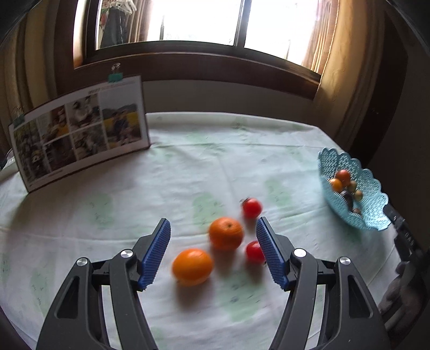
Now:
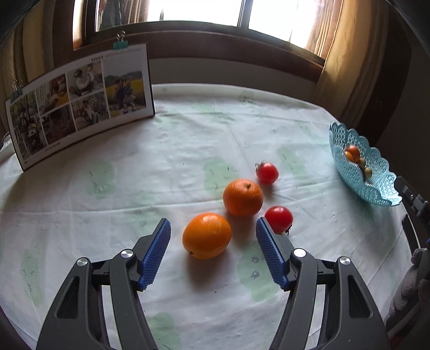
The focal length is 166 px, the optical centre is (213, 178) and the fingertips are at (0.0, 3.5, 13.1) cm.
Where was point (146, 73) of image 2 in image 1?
[140, 105]
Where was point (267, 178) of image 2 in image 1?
[251, 213]
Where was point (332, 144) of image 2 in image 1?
[320, 173]
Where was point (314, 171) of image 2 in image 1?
[301, 201]
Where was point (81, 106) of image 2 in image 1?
[81, 137]
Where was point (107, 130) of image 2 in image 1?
[106, 161]
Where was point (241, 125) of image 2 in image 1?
[231, 156]
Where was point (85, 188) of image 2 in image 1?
[88, 218]
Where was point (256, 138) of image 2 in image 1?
[245, 170]
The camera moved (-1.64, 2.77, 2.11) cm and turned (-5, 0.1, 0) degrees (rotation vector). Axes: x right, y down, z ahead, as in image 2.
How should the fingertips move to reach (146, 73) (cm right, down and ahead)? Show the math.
Same point in image 1: (140, 105)
Lens distortion: too large to triangulate
Estimated depth ≈ 22.9 cm
Right of the camera ≈ -11.7 cm
Down from the camera ≈ -18.2 cm
From the fingertips = (right, down, depth) - fingertips = (-11.7, -18.2, 22.9) - (0.0, 3.5, 13.1) = (-11.7, -21.7, 9.8) cm
Between the fingers? no
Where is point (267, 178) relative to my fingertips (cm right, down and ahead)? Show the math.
Same point in image 1: (251, 213)
Lens distortion: too large to triangulate
Estimated depth ≈ 19.3 cm
Right of the camera ≈ 6.5 cm
Down from the camera ≈ 0.0 cm
From the fingertips = (right, down, depth) - fingertips = (6.5, 0.0, 19.3) - (0.0, 3.5, 13.1) = (6.5, -3.5, 6.2) cm
Between the fingers? no
